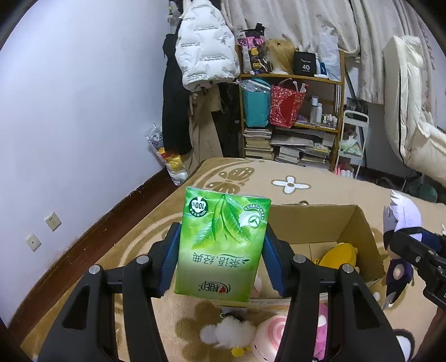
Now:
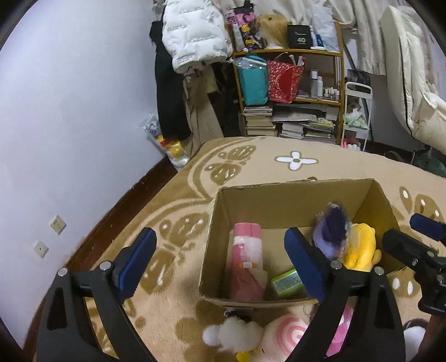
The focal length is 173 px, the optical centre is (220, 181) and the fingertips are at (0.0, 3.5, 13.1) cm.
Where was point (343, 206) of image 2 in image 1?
[329, 227]
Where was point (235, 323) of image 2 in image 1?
[231, 321]
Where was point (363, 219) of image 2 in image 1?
[347, 240]
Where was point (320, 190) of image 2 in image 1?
[310, 213]
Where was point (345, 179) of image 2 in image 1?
[332, 205]
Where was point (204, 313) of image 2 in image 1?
[202, 314]
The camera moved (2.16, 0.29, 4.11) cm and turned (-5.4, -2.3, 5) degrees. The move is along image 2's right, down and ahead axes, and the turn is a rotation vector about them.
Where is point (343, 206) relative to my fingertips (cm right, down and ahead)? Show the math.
In image 1: (329, 227)
Lens distortion: too large to triangulate
Depth by eye: about 22.8 cm
Right of the camera: about 20.1 cm
Down from the camera: about 4.0 cm
From the fingertips = (right, down, depth) - fingertips = (20.1, 4.0, 22.8) - (0.0, 3.5, 13.1) = (20.1, 0.5, 9.7) cm
If I closed now, would that point be between the fingertips? no
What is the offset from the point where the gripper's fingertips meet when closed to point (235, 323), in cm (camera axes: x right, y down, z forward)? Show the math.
In image 1: (231, 321)
Lens distortion: significant, but it mostly cancels in the depth
Corrected for the turn = (231, 321) rotated by (5.4, 2.3, -5) degrees = (248, 295)
Disparity in y = 295 - 323 = -28 px
Pixels from centre = 295 - 181 = 114 px
Depth = (focal length * move down - pixels from centre * move ahead) / disparity = (173 * 0.29 - 114 * 4.11) / (-28) = (50.17 - 468.54) / (-28) = -418.37 / (-28) = 14.9 cm
Right of the camera: about 1.7 cm
Down from the camera: about 16.4 cm
From the fingertips = (right, down, depth) - fingertips = (1.7, 16.4, 14.9) - (0.0, 3.5, 13.1) = (1.7, 12.9, 1.8) cm
If I closed now, would that point be between the fingertips? no
